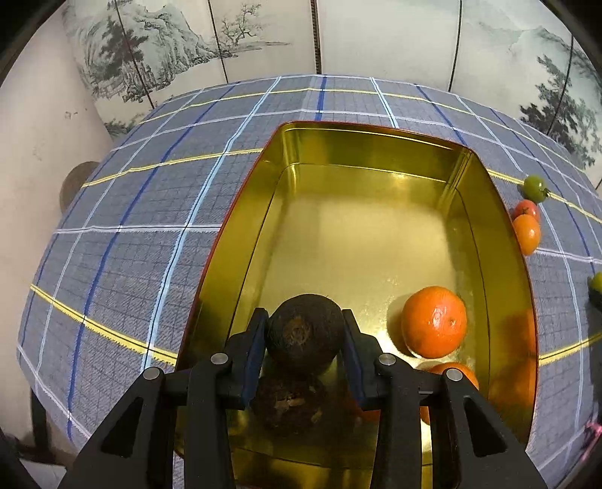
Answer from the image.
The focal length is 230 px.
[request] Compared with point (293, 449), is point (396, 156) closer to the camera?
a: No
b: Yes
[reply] a
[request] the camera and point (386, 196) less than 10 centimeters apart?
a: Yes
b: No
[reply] b
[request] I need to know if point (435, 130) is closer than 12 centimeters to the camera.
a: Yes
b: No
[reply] b
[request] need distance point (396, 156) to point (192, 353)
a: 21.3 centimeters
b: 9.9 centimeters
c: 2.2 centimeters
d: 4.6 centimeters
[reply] a
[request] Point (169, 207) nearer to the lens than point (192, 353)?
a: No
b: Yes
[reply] a
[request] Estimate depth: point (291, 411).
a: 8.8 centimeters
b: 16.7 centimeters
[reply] a
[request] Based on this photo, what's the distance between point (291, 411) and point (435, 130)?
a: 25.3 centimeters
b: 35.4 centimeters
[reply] b
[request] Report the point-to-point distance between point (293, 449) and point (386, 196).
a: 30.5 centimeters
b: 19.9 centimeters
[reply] b
